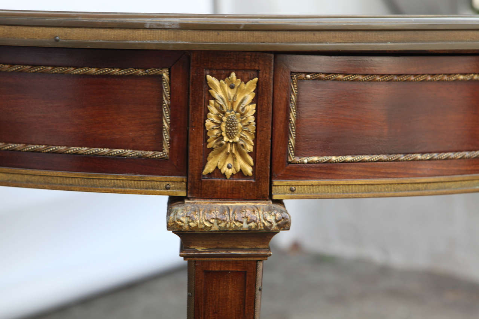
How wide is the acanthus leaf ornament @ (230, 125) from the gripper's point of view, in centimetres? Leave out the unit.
4.1
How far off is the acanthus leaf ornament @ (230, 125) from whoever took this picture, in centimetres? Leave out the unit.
63.4
